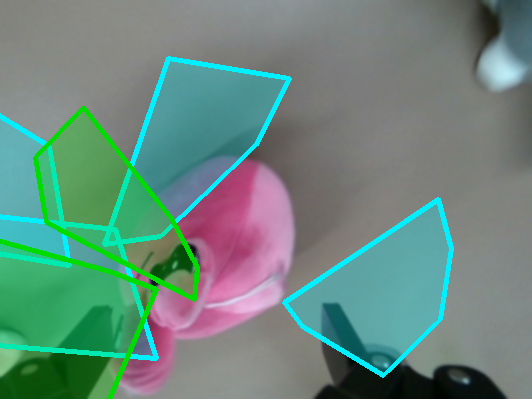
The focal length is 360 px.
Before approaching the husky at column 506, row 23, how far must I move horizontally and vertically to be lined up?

222 mm to the right, then 169 mm up

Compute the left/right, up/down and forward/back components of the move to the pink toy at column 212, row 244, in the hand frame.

8 mm to the left, then 5 mm up, then 85 mm forward

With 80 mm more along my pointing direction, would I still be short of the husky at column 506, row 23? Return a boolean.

true

